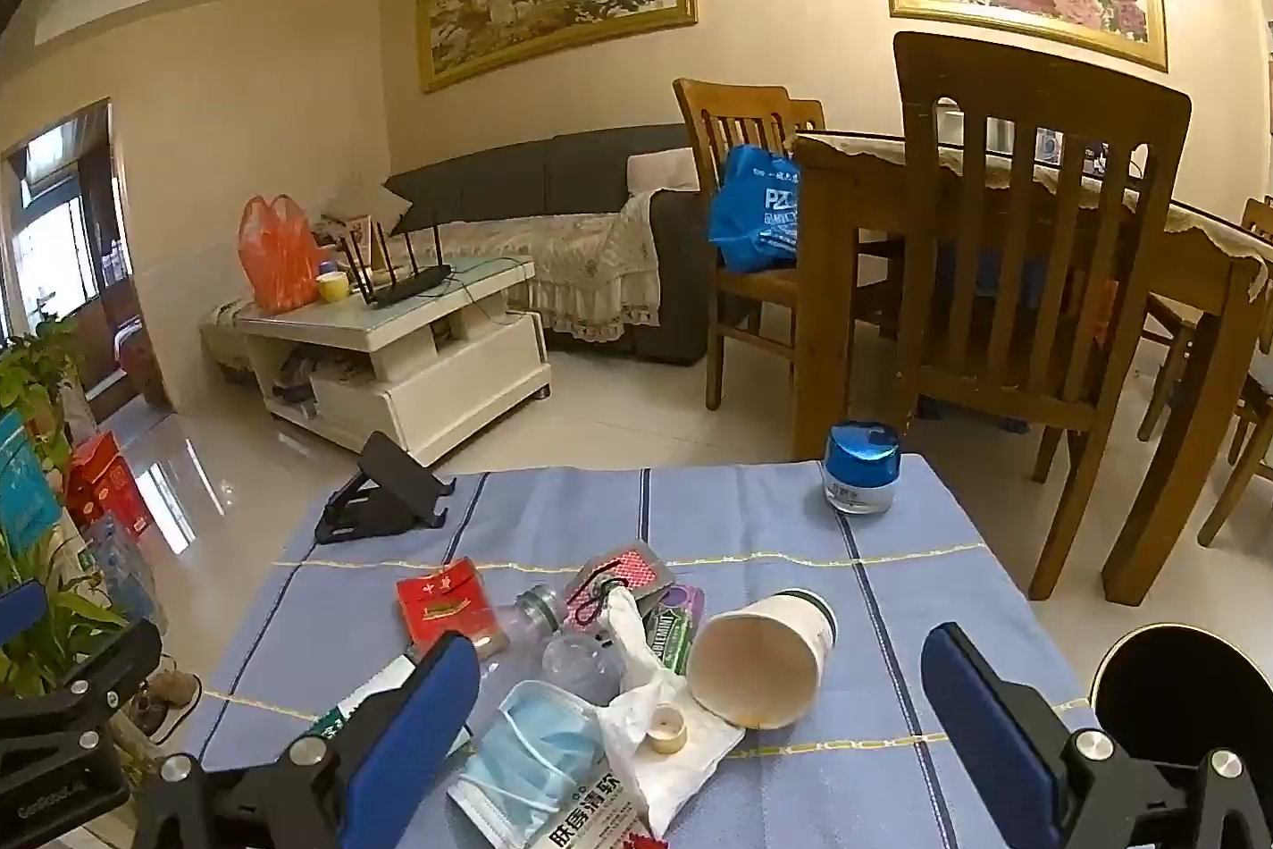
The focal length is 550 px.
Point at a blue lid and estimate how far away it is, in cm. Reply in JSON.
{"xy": [863, 450], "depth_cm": 42.3}
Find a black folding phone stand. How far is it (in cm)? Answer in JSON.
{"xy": [372, 515], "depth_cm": 45.9}
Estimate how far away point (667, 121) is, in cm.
210.0
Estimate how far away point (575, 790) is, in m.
0.229
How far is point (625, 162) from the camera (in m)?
2.068
